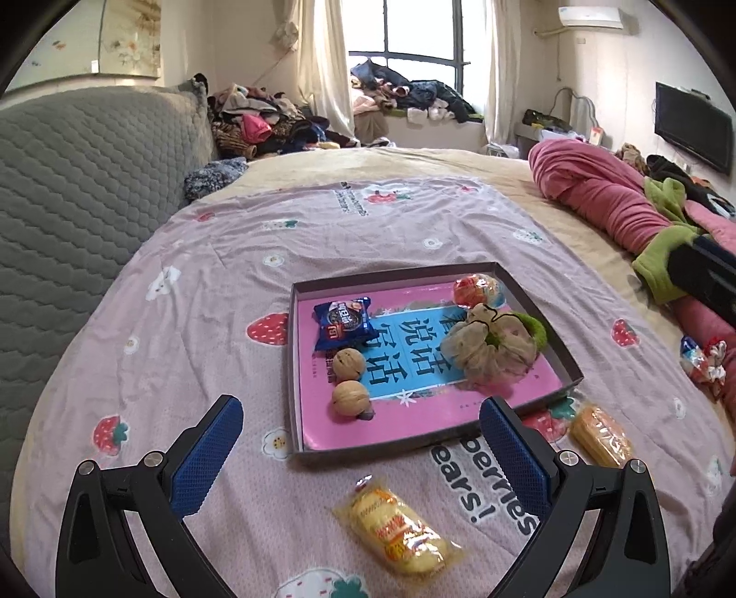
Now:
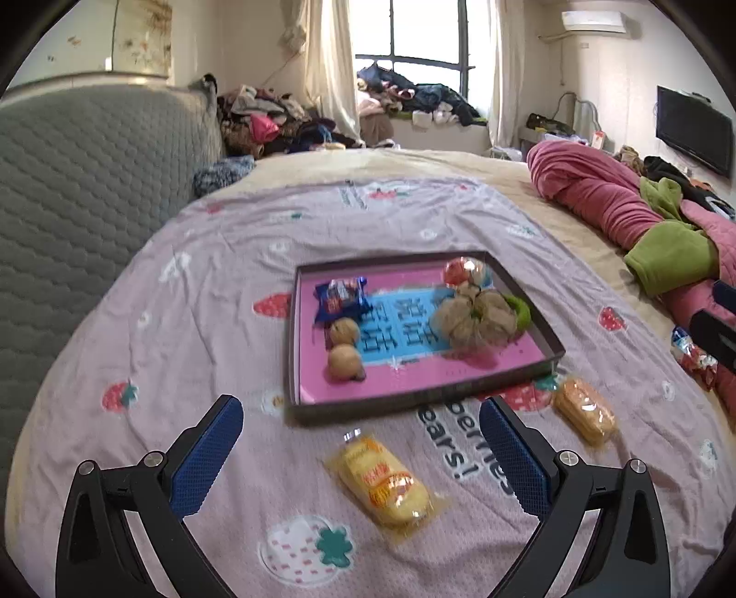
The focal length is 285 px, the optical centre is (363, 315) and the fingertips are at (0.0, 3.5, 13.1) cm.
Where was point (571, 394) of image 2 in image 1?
[589, 425]
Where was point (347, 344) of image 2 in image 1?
[353, 380]
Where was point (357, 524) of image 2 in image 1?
[371, 574]
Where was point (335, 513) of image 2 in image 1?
[348, 564]
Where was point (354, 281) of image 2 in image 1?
[357, 302]
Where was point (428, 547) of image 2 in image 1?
[446, 593]
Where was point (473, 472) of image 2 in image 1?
[489, 514]
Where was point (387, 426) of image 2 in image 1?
[399, 468]
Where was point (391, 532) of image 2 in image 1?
[407, 580]
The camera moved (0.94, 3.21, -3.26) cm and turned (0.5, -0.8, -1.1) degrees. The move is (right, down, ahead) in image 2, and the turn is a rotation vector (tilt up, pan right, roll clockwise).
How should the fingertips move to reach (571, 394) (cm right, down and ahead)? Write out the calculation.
Same point in image 1: (589, 425)
Lens distortion: too large to triangulate
Depth by eye ~ 22.8 cm
Right of the camera ~ 21.5 cm
Down from the camera ~ 8.2 cm
From the fingertips = (right, down, depth) - fingertips = (21.5, 8.2, 22.8) - (0.0, 3.5, 13.1) = (21.5, 4.7, 9.7) cm
Between the fingers? no
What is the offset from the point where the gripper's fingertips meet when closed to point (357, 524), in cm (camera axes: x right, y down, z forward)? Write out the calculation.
Same point in image 1: (371, 574)
Lens distortion: too large to triangulate
Depth by eye ~ 17.5 cm
Right of the camera ~ -0.5 cm
Down from the camera ~ 16.0 cm
From the fingertips = (right, down, depth) - fingertips = (-0.5, 16.0, 17.5) - (0.0, 3.5, 13.1) = (-0.5, 12.5, 4.4) cm
Between the fingers? no
